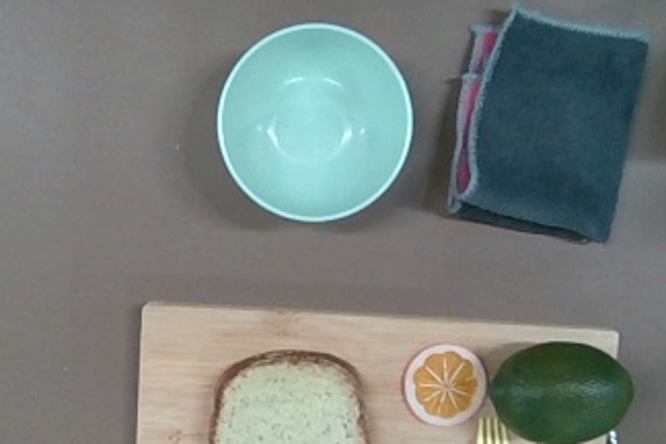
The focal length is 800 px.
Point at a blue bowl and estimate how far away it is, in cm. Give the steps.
Pixel: (315, 118)
Edge pixels: (315, 23), (315, 220)
Size in pixels = 220 - 23 = 197 px
Physical size ~ 12.1 cm
Depth = focal length * physical size / size in pixels = 800 * 12.1 / 197 = 49.1 cm
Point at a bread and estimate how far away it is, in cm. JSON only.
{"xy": [288, 432], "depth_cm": 55.6}
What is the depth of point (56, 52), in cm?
53.8
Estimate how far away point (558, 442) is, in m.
0.503
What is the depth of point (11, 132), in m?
0.545
